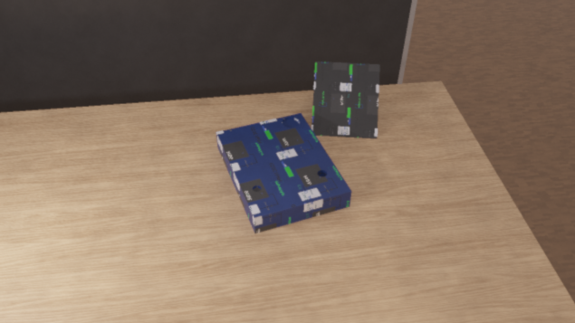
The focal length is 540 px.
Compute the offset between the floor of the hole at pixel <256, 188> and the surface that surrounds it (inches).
0.2 inches

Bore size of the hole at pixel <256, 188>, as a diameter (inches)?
0.6 inches

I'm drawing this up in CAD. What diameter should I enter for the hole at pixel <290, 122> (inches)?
1.2 inches

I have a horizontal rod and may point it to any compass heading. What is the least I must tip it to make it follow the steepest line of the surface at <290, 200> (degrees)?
0 deg

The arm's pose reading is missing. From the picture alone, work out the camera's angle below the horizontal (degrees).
43 deg

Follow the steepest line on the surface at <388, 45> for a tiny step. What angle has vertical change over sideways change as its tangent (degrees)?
90 deg

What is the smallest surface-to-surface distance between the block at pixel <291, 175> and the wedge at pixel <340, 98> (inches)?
0.4 inches

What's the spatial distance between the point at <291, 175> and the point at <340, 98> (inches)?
8.8 inches

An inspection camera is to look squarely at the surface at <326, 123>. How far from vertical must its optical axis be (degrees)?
37 deg

